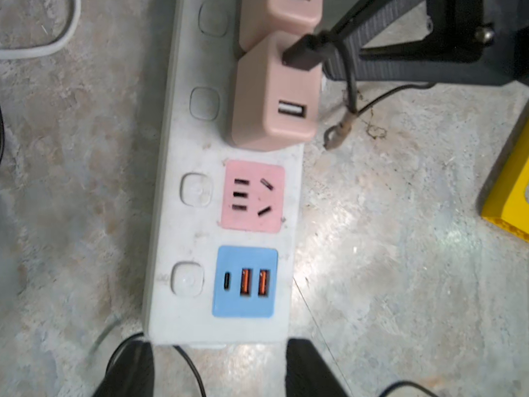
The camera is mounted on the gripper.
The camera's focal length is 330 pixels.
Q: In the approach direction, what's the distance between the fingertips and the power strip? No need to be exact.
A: 8 centimetres
